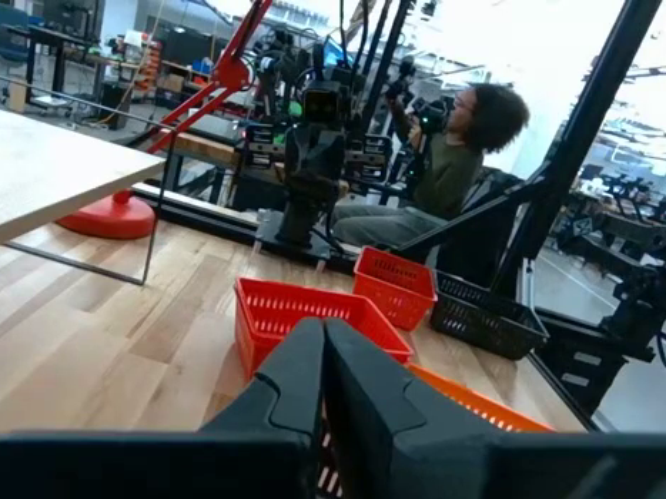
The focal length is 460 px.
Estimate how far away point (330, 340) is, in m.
0.090
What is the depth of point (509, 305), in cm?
74.0
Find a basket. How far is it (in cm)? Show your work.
Pixel: (481, 318)
Opposite edges: (439, 300), (543, 343)
Apparent size = √((543 − 439)² + (343 − 300)²) = 113 px
Actual size ≈ 14.7 cm
Depth = focal length × actual size / apparent size = 460 × 14.7 / 113 = 59.8 cm
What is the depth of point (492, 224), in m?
0.748
